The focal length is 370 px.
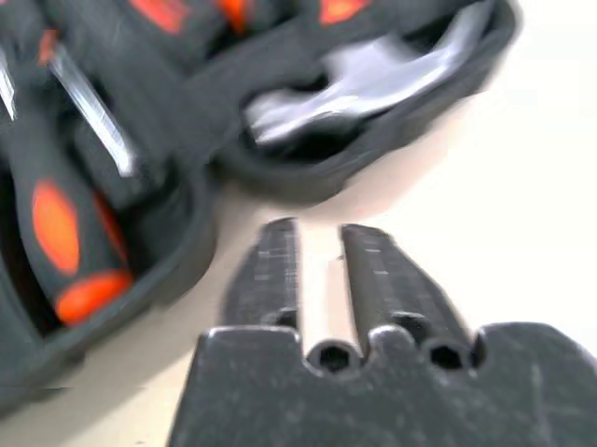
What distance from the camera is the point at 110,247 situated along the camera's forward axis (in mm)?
120

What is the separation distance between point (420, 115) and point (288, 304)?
0.111 meters

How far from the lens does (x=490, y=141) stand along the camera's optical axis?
15.8 centimetres

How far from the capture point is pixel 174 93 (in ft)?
0.470

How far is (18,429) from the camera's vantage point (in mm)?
118

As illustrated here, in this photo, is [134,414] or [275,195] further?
[275,195]

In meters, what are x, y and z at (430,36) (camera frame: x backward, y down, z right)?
(-0.160, -0.081, 0.060)

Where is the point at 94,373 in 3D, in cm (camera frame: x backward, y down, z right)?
(-12.3, 5.2, -6.7)

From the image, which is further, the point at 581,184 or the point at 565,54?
the point at 565,54

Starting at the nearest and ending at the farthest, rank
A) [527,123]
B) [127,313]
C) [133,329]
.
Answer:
[127,313] < [133,329] < [527,123]

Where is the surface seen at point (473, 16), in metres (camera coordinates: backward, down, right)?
(-0.154, -0.087, 0.076)

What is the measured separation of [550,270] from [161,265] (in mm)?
133

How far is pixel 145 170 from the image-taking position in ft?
0.441

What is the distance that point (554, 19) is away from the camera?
192mm

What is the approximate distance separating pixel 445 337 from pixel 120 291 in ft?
0.313

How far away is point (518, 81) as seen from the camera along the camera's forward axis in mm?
173

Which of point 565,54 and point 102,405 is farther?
point 565,54

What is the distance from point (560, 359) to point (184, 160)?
0.392ft

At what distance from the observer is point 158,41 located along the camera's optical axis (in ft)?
0.507

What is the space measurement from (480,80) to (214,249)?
5.34 inches

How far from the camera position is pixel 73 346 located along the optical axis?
105mm

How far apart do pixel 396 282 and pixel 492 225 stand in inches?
3.38

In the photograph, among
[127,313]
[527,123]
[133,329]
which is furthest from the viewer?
[527,123]
